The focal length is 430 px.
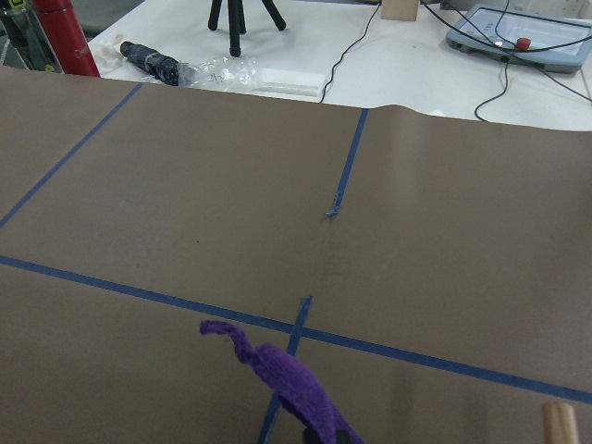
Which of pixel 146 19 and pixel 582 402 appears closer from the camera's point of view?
pixel 582 402

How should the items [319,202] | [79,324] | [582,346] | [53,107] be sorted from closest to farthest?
[582,346] < [79,324] < [319,202] < [53,107]

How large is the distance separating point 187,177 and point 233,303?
220 mm

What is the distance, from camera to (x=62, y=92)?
2.488 ft

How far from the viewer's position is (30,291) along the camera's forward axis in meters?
0.47

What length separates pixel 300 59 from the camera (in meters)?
1.01

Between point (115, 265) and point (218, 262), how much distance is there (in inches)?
4.64

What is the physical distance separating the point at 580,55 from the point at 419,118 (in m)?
0.53

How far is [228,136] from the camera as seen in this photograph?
64.6 cm

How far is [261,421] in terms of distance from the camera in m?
0.37

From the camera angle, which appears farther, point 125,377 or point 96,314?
point 96,314

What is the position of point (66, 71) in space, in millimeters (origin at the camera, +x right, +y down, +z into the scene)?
(-456, -303, 850)

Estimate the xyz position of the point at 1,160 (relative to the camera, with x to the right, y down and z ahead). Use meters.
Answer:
(-0.436, -0.095, 0.633)

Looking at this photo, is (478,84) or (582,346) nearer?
(582,346)

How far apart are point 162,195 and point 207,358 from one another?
0.24 metres

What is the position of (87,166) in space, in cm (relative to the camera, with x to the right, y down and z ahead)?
(-29.9, -8.4, 61.4)

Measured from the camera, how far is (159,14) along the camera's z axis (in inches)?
48.41

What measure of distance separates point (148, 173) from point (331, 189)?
25.5 cm

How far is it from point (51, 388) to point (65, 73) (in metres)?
0.69

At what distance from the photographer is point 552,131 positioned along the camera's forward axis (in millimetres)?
613

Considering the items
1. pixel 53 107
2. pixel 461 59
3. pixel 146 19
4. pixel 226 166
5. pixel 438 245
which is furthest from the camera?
pixel 146 19

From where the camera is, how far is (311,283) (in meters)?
0.46

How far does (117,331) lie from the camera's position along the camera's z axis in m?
0.43
